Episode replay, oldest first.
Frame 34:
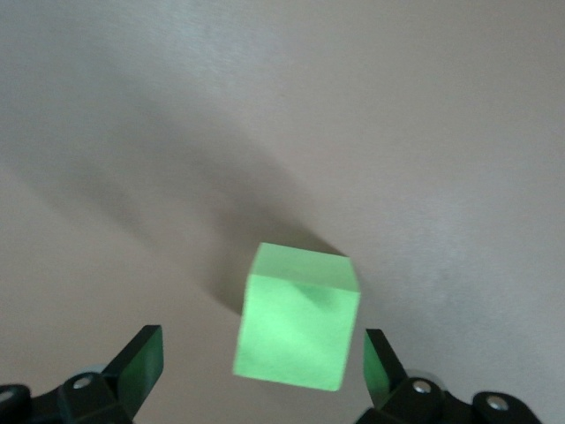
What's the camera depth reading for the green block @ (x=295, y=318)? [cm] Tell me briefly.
Close to 17.3 cm.

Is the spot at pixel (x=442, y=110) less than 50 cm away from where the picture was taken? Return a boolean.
True

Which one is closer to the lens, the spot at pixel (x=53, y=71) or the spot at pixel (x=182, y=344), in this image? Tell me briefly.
The spot at pixel (x=53, y=71), by the look of it.

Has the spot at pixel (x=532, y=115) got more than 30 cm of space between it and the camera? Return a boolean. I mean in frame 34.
False

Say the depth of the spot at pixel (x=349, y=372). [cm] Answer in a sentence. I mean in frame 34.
It's about 24.7 cm away.

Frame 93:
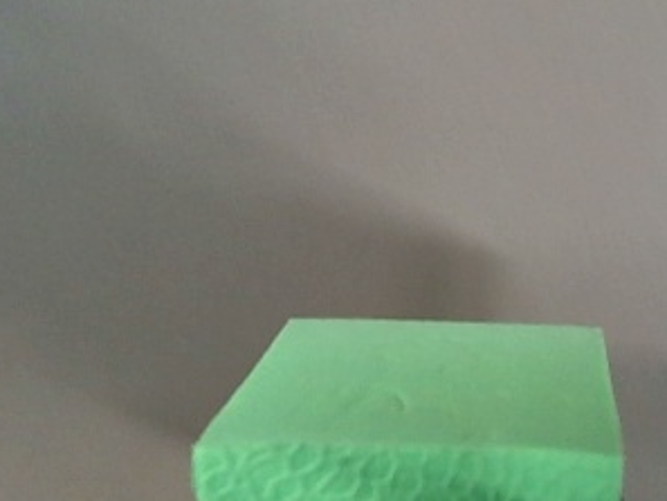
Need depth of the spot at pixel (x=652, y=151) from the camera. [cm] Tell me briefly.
Roughly 19.7 cm.

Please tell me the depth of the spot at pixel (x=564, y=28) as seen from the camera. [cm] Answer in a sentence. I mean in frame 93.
It's about 19.5 cm away.

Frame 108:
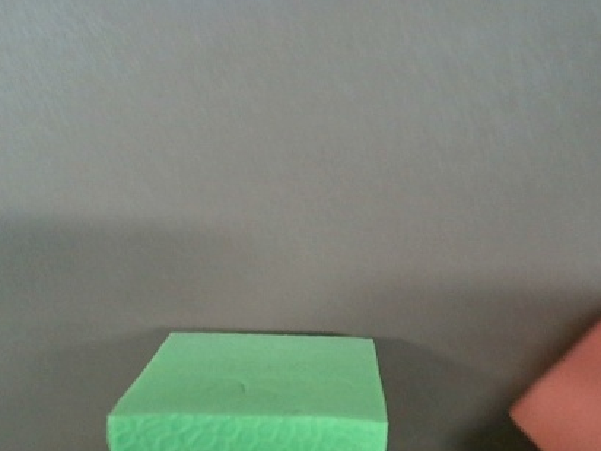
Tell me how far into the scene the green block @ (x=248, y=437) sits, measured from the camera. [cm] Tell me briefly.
Close to 10.9 cm.

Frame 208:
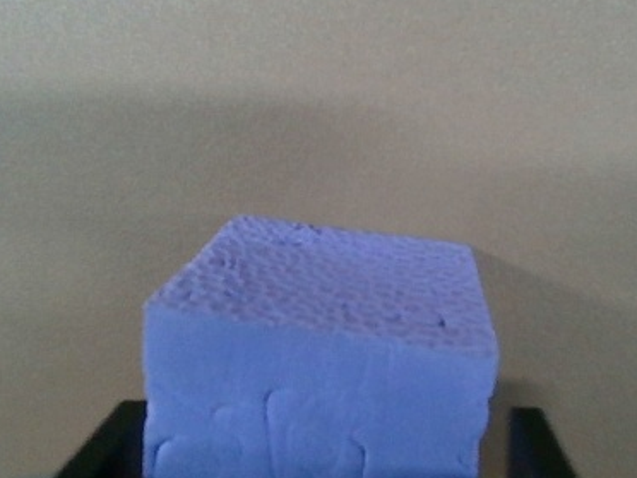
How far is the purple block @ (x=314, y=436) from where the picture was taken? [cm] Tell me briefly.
10.9 cm from the camera.

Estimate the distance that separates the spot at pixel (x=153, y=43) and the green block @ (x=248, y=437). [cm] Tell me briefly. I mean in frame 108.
Roughly 12.0 cm in a straight line.

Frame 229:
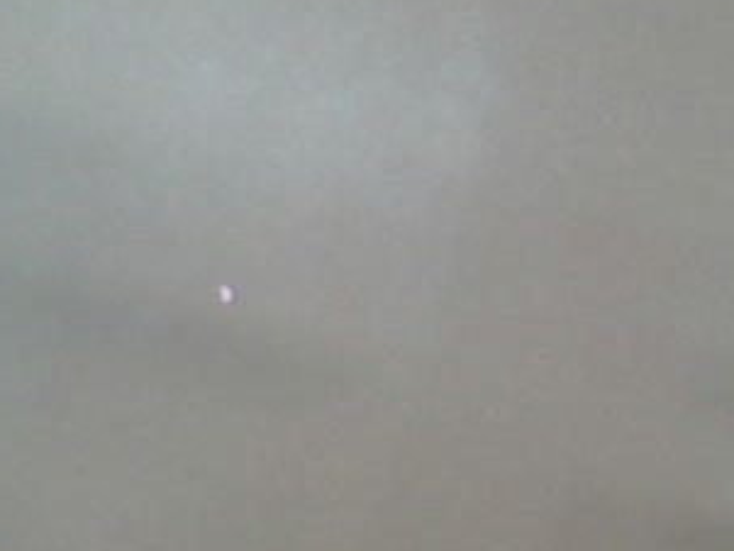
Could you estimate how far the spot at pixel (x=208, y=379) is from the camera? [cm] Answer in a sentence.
I'd estimate 48.2 cm.

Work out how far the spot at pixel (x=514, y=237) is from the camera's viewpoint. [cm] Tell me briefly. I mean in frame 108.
About 18.0 cm.

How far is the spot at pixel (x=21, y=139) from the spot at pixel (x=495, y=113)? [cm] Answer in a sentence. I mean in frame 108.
I'd say 14.6 cm.

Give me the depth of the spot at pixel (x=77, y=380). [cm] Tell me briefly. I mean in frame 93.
Close to 23.4 cm.

